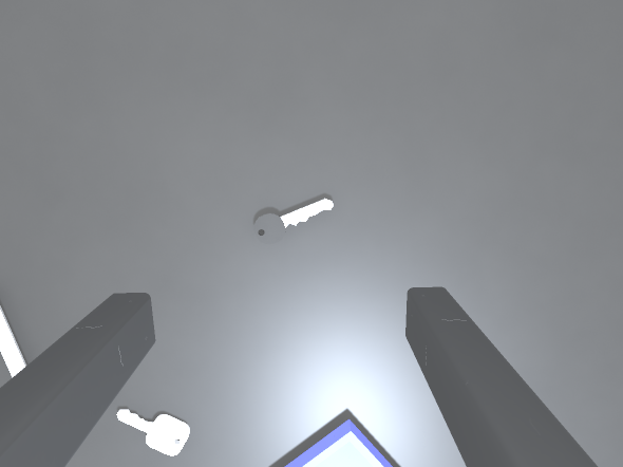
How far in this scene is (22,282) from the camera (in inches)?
10.38

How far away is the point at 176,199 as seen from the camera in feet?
0.831

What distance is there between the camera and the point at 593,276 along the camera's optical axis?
0.265m

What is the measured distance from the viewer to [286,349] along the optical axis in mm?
274

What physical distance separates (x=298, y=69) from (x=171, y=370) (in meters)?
0.207

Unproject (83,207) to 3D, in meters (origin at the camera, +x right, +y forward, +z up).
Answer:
(-0.138, 0.254, 0.016)

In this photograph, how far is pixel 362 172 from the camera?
251 millimetres

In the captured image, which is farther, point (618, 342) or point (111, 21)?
point (618, 342)

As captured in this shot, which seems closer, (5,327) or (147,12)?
(147,12)

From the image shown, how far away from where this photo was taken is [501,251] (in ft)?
0.858

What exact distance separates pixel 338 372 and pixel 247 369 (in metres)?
0.060

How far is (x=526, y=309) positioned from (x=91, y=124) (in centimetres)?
29.4

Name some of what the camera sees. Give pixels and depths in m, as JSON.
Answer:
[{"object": "key", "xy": [280, 223], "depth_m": 0.253}]

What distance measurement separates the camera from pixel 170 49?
23.6 centimetres

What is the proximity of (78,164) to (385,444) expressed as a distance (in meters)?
0.271

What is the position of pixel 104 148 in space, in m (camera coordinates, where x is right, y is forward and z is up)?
(-0.123, 0.247, 0.050)

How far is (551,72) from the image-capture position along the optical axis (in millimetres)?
239

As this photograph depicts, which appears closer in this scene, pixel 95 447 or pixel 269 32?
pixel 269 32
